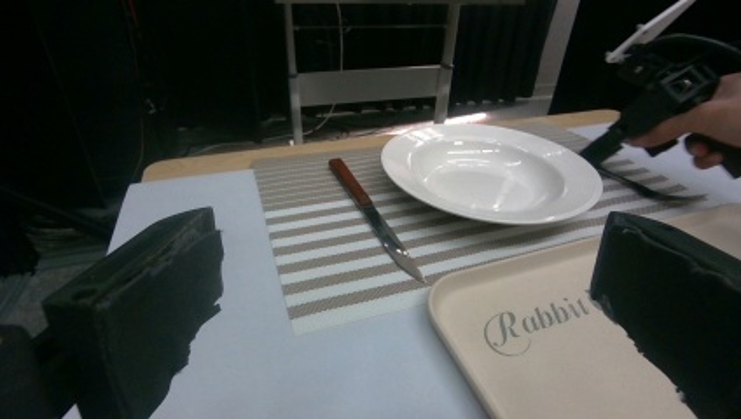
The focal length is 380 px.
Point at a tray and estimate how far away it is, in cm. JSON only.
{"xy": [551, 362], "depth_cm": 23.0}
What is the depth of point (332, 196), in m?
0.388
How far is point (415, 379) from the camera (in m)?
0.221
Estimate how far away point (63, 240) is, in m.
1.317
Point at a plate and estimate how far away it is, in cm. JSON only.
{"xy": [495, 175], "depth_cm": 42.2}
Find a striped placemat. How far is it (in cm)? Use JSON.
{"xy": [346, 283], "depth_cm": 28.5}
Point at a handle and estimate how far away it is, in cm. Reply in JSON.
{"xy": [343, 175], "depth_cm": 40.8}
